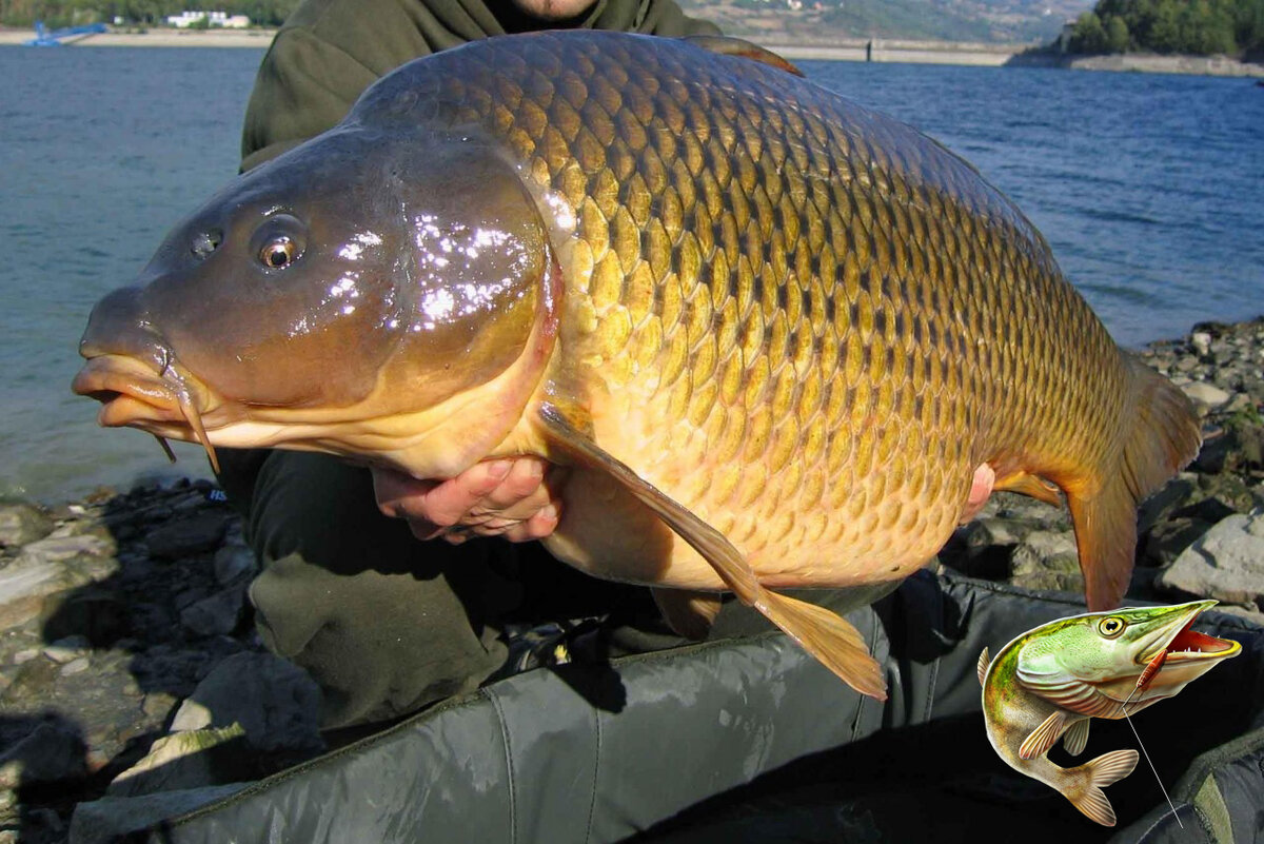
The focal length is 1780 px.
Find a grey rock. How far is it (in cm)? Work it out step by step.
Location: (257, 703)
Edge pixels: (192, 693), (318, 711)
Apparent span = √((318 − 192)² + (711 − 693)²) = 127 px
Physical span ≈ 14.0 cm
Distance from the camera = focal length × physical span ÷ apparent span = 1780 × 14.0 ÷ 127 = 196.2 cm
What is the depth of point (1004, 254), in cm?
155.4
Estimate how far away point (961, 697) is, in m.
1.997
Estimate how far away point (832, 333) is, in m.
1.370
